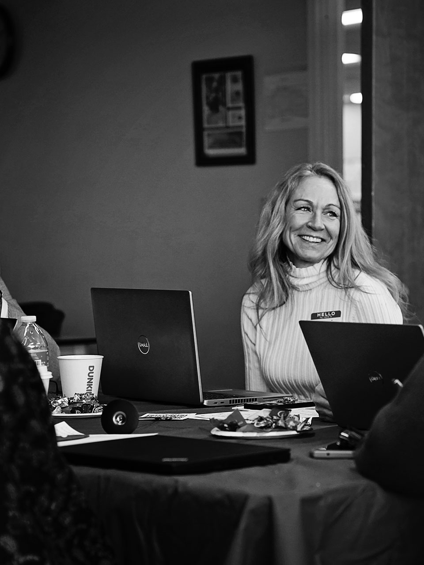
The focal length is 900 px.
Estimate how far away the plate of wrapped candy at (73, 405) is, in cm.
217.8
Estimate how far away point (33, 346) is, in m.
2.393
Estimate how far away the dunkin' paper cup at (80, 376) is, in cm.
229.1
